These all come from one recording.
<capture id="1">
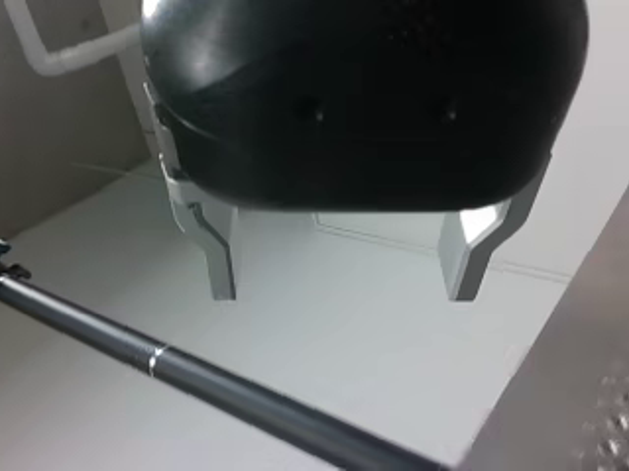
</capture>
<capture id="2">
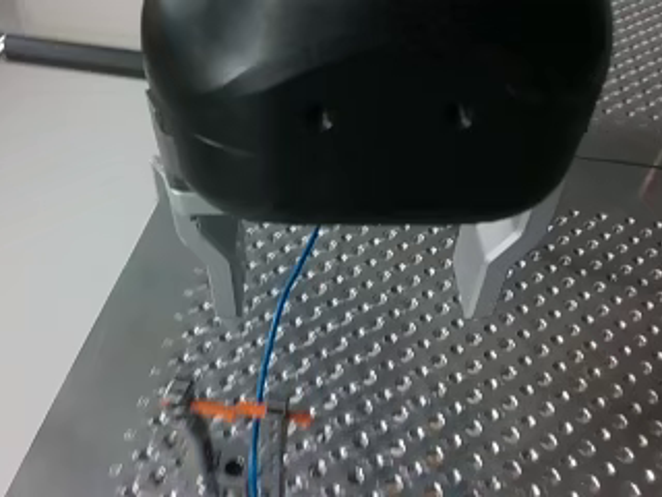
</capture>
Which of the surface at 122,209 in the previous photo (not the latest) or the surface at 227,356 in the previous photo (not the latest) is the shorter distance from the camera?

the surface at 227,356 in the previous photo (not the latest)

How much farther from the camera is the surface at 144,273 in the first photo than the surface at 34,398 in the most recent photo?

5.0 feet

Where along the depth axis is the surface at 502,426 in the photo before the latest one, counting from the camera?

1.1 feet

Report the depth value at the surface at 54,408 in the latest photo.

1.1 feet

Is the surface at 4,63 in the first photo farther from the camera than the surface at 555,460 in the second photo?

yes

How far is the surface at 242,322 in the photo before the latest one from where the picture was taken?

5.1 feet

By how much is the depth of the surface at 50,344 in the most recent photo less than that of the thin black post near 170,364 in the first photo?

0.3 feet

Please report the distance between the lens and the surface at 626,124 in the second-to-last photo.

4.0 feet

